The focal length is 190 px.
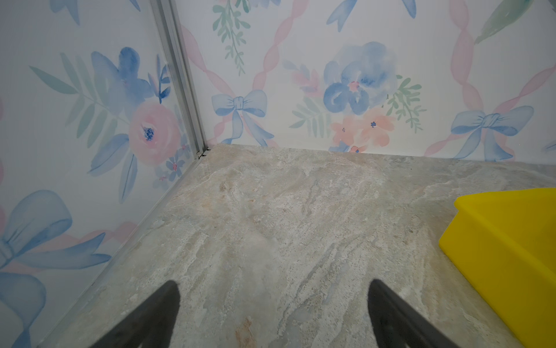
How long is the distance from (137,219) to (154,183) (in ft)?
0.242

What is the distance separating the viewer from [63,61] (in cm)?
24.7

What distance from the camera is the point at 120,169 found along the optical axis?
331mm

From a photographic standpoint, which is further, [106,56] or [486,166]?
[486,166]

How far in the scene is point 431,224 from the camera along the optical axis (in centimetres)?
30.5

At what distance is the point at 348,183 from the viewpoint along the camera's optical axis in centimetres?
39.2

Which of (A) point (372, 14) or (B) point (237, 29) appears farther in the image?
(B) point (237, 29)

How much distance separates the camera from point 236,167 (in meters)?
0.448

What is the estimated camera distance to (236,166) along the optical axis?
1.488ft

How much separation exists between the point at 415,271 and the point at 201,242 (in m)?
0.295

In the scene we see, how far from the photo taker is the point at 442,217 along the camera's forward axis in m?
0.315

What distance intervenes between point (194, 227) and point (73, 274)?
162 mm

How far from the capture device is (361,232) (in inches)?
11.70

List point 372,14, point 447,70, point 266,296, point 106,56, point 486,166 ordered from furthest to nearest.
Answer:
point 486,166 > point 447,70 > point 372,14 > point 106,56 > point 266,296

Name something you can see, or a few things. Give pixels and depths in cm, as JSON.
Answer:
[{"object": "bin", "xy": [495, 241], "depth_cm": 20.1}]

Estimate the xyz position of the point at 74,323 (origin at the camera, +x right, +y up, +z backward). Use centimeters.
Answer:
(-22.4, -15.3, -21.7)

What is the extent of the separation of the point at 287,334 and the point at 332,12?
0.489 meters

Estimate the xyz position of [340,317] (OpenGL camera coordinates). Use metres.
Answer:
(0.072, -0.143, -0.212)
